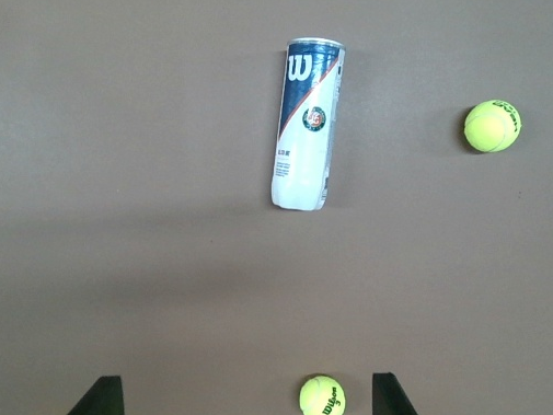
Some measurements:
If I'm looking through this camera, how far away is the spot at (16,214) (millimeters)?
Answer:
Around 620 mm
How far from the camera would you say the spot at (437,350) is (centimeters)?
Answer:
Around 63.8 cm
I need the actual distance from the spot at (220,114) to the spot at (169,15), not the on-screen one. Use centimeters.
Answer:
Around 14.5 cm
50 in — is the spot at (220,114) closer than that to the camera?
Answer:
Yes
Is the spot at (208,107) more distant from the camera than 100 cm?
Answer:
No
